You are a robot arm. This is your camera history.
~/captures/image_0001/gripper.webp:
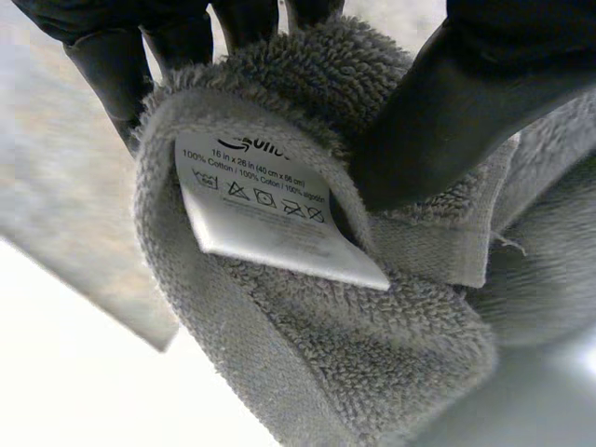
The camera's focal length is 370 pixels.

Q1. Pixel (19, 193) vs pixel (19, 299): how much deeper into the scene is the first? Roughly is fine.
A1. 79 millimeters.

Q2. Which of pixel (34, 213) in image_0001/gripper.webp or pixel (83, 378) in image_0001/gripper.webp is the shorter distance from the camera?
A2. Pixel (83, 378) in image_0001/gripper.webp.

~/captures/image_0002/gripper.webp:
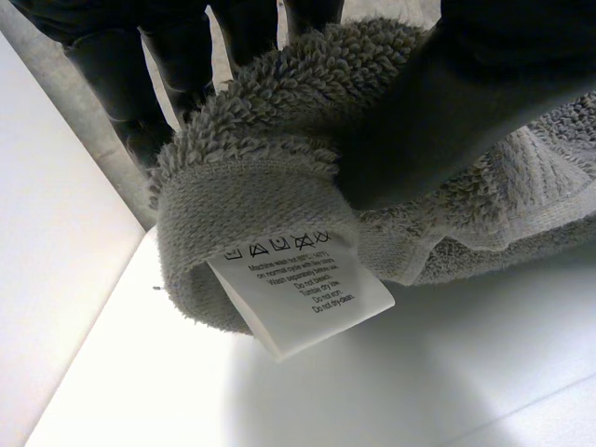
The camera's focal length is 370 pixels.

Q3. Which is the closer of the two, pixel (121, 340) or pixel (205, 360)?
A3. Pixel (205, 360).

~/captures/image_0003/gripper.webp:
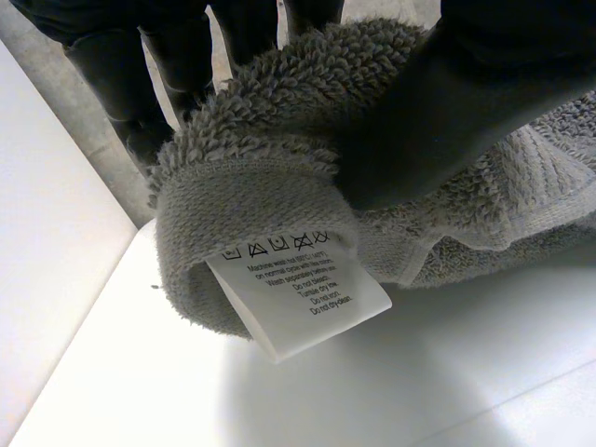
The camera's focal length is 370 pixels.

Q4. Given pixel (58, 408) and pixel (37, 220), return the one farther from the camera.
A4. Pixel (37, 220).

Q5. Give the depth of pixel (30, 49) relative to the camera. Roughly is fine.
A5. 516 millimeters.

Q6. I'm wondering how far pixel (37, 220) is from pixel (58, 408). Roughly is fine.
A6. 221 millimeters.

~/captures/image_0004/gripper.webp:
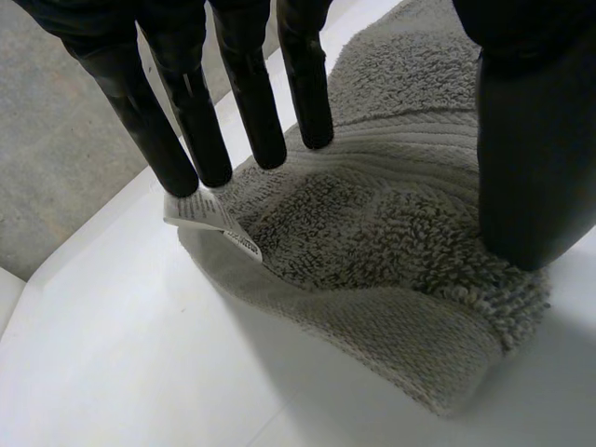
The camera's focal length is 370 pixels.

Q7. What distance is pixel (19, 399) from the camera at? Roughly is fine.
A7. 263 millimeters.

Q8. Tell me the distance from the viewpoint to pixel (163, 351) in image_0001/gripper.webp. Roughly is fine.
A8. 675 millimeters.

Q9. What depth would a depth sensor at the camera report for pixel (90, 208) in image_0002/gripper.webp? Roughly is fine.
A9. 497 millimeters.

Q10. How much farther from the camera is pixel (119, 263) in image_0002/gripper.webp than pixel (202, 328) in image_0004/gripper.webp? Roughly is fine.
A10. 312 millimeters.

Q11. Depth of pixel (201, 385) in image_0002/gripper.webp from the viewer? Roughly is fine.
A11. 229 millimeters.

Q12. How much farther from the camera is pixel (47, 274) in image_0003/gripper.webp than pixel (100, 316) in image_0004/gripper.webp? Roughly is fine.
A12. 101 millimeters.

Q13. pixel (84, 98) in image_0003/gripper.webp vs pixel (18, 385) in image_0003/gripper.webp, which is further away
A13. Pixel (84, 98) in image_0003/gripper.webp.

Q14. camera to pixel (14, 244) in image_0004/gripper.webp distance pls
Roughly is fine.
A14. 536 millimeters.

